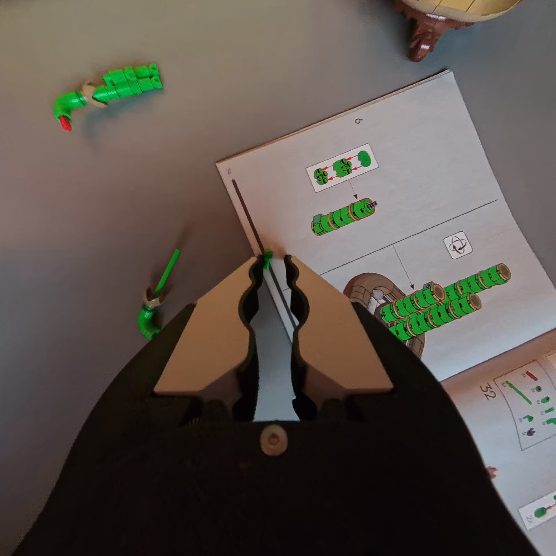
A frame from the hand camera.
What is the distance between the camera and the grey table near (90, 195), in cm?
Roughly 15.4 cm
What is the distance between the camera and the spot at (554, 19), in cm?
Roughly 16.8 cm
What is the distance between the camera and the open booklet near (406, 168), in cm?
Roughly 16.2 cm
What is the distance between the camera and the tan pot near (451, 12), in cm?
Roughly 13.0 cm
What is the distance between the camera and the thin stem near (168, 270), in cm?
Roughly 14.4 cm
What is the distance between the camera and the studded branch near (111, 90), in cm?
Roughly 14.7 cm
